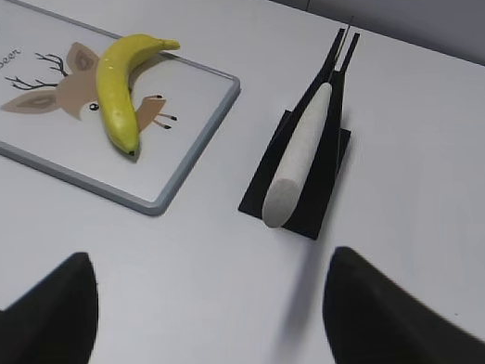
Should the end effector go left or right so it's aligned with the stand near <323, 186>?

right

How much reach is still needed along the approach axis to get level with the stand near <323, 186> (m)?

0.310 meters

